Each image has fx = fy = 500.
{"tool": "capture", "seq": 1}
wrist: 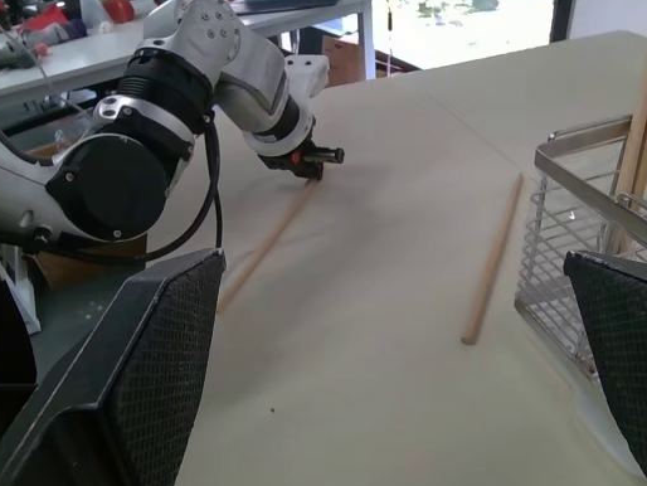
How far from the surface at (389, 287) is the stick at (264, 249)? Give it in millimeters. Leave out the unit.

120

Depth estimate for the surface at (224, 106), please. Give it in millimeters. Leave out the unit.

393

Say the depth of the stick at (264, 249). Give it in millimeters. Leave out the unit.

447

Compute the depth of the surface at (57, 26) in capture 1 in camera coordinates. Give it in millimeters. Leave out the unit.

1243

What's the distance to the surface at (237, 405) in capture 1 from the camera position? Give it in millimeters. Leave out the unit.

328

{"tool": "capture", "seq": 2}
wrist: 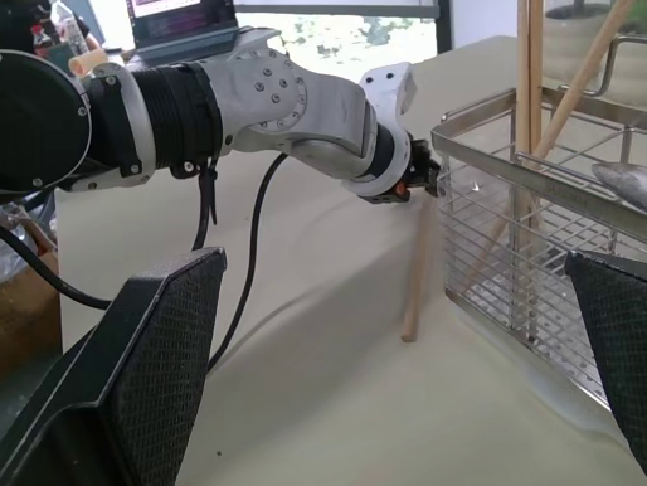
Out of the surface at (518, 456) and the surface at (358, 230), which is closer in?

surface at (518, 456)

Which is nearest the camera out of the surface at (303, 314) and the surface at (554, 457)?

surface at (554, 457)

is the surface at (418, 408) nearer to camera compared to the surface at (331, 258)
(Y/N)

Y

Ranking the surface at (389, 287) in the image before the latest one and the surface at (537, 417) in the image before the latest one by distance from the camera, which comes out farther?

surface at (389, 287) in the image before the latest one

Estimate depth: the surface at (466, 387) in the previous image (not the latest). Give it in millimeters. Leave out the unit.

320

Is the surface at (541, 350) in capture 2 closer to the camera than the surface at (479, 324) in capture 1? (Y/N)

Y

